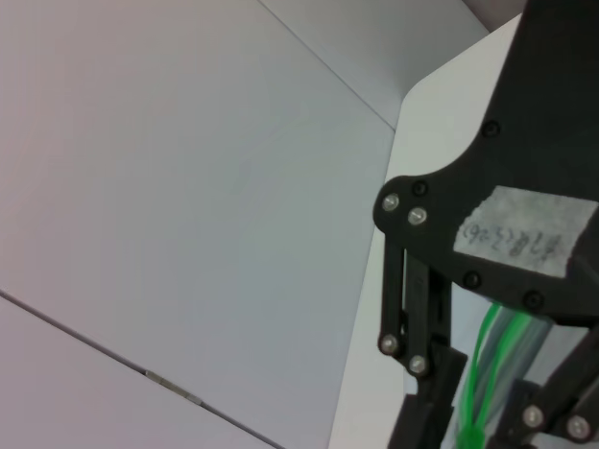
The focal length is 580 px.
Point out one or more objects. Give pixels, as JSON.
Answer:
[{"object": "zipper", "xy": [493, 367]}]

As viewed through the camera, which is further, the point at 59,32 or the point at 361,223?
the point at 361,223

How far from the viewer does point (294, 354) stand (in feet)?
1.53

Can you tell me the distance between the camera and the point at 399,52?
715 millimetres

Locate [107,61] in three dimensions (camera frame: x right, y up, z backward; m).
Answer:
(-0.140, 0.119, -0.428)

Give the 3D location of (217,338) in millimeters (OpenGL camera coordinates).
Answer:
(-59, -83, -423)

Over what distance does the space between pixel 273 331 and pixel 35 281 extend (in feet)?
0.60

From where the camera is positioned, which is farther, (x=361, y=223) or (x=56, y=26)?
(x=361, y=223)

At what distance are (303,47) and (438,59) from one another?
10.28 inches

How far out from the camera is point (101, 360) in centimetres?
36.4

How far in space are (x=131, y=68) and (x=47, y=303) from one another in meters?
0.19

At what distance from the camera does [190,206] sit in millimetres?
441

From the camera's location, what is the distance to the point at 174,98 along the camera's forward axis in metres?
0.46

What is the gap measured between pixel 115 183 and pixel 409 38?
0.47m

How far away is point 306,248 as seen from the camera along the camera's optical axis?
0.51 m

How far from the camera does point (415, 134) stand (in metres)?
0.64

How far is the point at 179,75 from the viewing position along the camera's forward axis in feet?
1.54

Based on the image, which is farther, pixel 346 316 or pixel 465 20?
pixel 465 20
